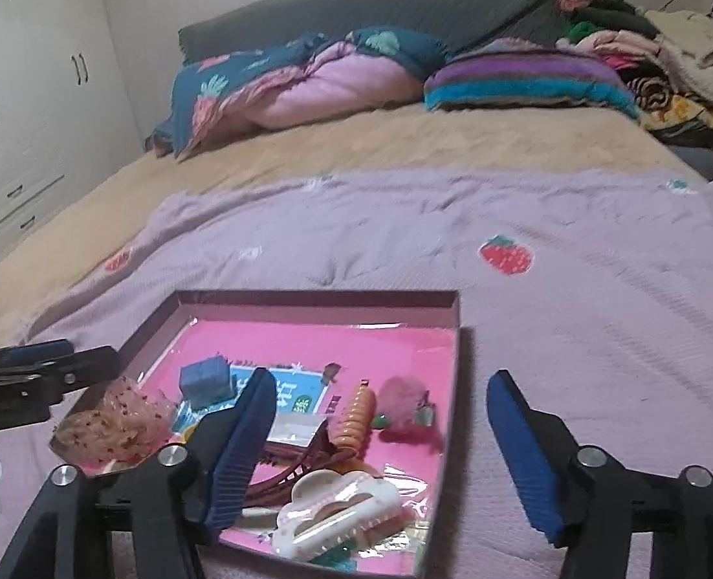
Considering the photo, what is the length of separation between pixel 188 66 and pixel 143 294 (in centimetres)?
125.1

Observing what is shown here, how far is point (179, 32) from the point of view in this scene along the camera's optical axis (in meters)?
1.902

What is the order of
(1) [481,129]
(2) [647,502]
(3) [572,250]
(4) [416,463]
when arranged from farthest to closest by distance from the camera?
(1) [481,129] > (3) [572,250] > (4) [416,463] > (2) [647,502]

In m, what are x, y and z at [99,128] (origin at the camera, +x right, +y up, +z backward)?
(-1.802, 1.086, -2.160)

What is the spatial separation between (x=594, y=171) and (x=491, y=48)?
2.592 ft

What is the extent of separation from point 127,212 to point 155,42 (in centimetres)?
203.4

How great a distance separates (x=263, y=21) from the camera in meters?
1.771

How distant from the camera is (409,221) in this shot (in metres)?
0.494

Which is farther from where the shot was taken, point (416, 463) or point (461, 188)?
point (461, 188)

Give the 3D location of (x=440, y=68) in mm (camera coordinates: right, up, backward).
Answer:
(266, 719, -1126)

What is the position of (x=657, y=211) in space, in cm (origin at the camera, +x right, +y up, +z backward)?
(38.5, 9.8, -39.6)

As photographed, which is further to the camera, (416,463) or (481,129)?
(481,129)

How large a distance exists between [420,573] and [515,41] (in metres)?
1.683

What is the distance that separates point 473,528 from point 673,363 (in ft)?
0.640

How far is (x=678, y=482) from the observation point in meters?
0.060

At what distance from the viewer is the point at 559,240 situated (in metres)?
0.392

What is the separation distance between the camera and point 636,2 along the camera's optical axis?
3.973 ft

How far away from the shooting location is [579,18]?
3.989 feet

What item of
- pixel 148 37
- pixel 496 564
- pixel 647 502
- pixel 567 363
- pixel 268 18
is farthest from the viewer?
pixel 148 37

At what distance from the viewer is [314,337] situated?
0.359 m

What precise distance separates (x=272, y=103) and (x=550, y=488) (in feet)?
4.356

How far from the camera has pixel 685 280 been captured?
28.8 cm

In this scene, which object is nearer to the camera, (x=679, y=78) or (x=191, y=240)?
(x=191, y=240)
